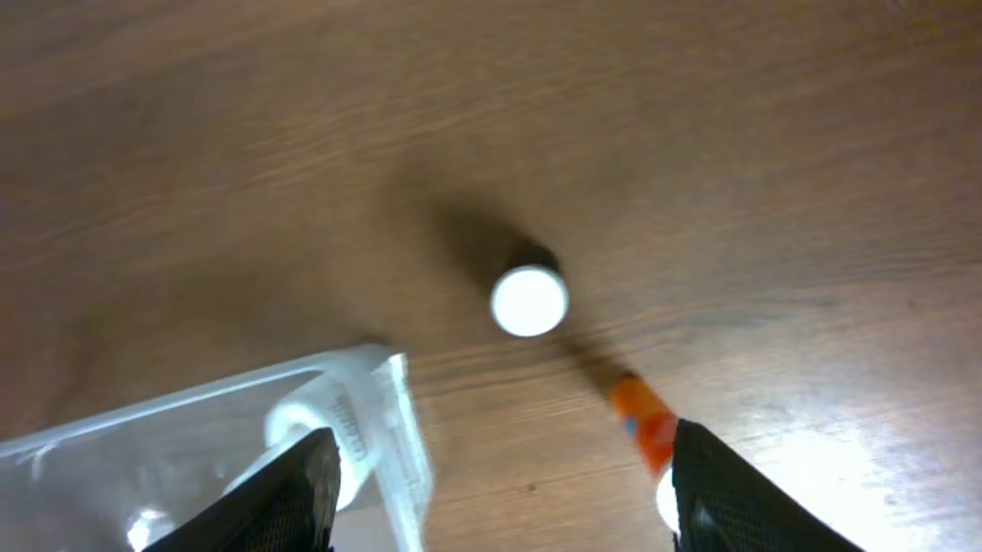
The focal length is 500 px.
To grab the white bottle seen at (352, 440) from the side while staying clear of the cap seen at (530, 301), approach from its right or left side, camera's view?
left
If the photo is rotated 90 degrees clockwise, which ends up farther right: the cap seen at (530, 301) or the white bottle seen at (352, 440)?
the cap
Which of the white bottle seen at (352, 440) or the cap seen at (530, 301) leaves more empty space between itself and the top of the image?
the white bottle
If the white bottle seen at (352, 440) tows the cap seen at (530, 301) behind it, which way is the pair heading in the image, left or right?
left
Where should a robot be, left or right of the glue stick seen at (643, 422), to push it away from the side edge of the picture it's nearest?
right
